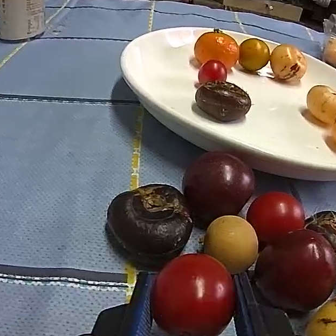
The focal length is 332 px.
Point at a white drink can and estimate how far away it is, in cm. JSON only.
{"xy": [22, 5], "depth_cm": 31.1}
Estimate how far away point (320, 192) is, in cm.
22.8
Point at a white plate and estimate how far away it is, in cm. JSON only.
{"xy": [170, 68], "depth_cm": 30.7}
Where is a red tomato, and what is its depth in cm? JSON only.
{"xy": [192, 297], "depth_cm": 10.3}
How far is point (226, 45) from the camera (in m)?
0.309
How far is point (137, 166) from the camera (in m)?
0.213
